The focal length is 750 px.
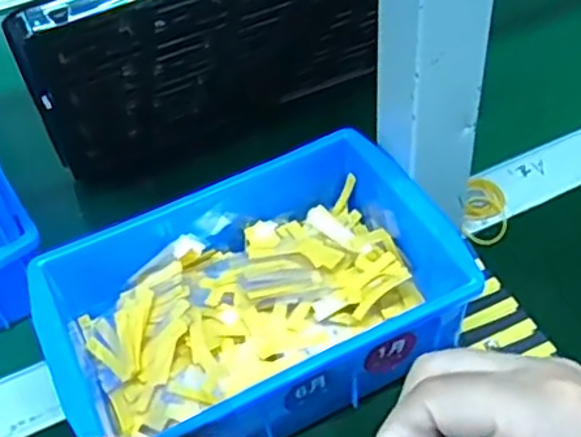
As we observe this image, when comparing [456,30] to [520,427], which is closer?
[520,427]

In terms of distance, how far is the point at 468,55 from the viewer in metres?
0.360

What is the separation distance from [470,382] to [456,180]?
212mm

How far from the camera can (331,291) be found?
397 millimetres

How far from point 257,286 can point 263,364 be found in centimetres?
4.7

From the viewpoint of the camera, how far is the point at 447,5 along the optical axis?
33.2cm

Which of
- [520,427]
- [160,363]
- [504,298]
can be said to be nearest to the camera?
[520,427]

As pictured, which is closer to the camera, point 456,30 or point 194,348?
point 456,30

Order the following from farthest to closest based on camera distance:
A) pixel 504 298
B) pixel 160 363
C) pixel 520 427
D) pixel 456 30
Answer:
pixel 504 298 > pixel 160 363 > pixel 456 30 > pixel 520 427

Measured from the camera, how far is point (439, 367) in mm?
249

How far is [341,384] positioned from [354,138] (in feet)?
0.468

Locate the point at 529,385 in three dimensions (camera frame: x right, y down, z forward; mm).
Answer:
(72, 50, 221)

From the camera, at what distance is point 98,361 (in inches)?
15.57

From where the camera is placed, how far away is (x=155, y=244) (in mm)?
434

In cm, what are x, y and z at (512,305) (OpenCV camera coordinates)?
(12.5, 4.9, 41.7)

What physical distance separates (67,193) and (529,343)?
341mm

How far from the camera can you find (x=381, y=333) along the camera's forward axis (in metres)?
0.358

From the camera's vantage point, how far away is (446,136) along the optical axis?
391 millimetres

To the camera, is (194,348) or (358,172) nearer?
(194,348)

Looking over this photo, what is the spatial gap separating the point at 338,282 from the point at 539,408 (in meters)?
0.199

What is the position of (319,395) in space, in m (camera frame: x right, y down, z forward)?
(0.014, 0.085, 0.357)

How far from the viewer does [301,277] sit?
0.406 metres

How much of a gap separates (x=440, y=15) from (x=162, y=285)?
20.7cm
